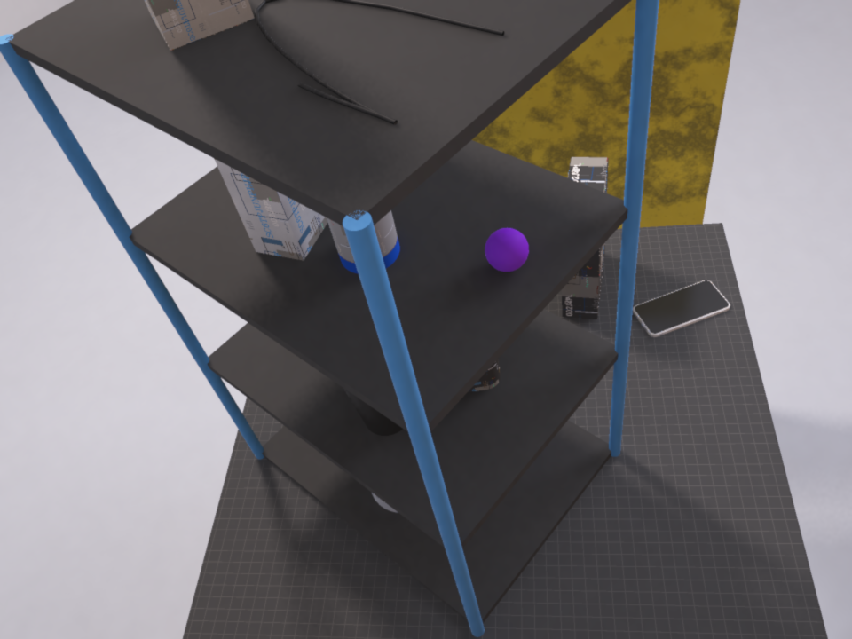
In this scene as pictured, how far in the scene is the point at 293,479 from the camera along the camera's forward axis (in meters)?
1.140

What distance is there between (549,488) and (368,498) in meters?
0.257

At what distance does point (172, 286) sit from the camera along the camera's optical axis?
266.0cm

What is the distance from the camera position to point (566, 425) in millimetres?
1123

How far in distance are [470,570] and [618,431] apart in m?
0.272

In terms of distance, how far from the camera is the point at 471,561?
1.012 metres

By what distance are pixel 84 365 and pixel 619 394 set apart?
202.8cm

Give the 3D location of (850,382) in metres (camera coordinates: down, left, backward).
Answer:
(0.168, -1.125, -2.023)

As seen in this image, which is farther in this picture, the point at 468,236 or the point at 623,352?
the point at 623,352

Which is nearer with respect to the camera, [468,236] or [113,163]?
[468,236]

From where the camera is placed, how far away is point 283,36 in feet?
1.915

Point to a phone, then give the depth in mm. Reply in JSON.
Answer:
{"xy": [681, 308], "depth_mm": 1234}

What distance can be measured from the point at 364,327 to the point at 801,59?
290.3cm

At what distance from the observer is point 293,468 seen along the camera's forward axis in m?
1.146

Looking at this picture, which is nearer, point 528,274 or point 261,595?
point 528,274

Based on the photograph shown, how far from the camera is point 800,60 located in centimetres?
294.6

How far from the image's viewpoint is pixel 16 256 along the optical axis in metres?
2.894

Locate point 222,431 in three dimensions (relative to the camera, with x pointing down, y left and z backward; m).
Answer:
(0.328, 0.594, -2.228)
